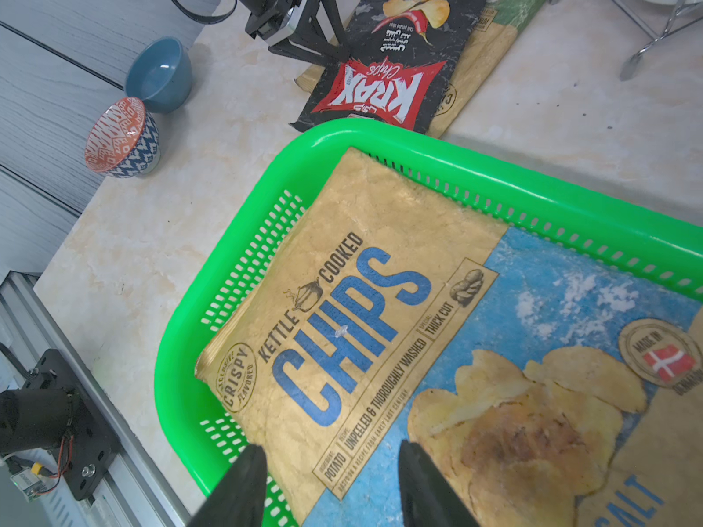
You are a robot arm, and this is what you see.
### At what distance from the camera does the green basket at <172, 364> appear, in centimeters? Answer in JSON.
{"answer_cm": 21.6}

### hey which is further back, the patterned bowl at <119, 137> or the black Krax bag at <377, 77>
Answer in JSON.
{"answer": "patterned bowl"}

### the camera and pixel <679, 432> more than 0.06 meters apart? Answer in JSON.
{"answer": true}

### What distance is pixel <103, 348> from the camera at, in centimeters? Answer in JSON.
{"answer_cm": 36.9}

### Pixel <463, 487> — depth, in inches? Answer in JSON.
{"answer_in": 5.6}

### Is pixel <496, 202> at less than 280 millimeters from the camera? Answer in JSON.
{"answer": true}

